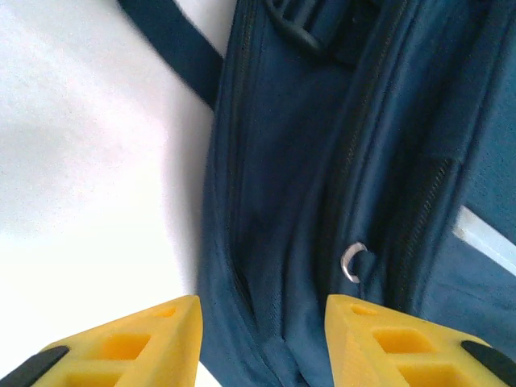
Forward gap along the tool axis between gripper tips and the dark strap near 173,48? No need to be exact. Don't use digits.

eight centimetres

If I want the fingers aimed exactly at the dark strap near 173,48, how do I shift them without going forward? No need to be exact. Don't use digits.

left four centimetres, up seven centimetres

